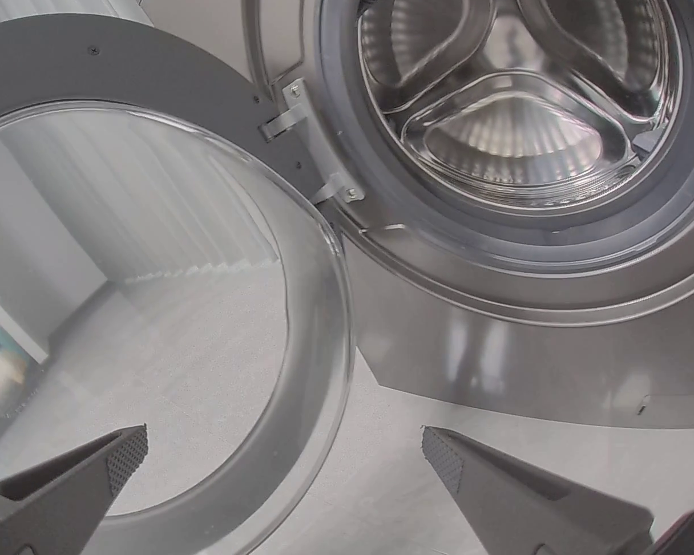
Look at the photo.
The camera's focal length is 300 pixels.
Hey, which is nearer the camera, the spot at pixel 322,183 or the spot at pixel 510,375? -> spot at pixel 322,183
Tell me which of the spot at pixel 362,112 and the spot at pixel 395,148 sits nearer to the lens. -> spot at pixel 362,112
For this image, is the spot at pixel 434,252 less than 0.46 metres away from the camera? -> yep
